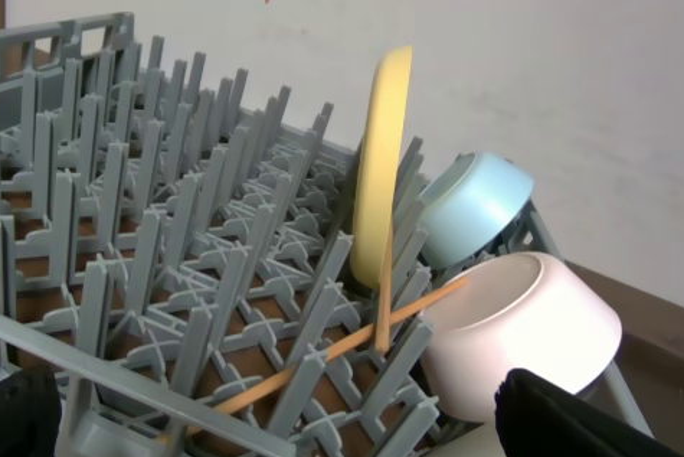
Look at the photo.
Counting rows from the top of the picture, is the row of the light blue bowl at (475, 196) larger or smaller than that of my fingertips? Smaller.
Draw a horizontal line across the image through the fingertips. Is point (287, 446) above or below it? Below.
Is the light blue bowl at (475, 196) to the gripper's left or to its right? Right.
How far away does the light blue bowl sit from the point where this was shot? About 378 mm.
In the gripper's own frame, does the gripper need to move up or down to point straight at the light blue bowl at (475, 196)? Down.
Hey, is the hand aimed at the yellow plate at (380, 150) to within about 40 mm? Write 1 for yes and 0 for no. 0
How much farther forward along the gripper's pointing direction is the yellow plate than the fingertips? About 194 mm.
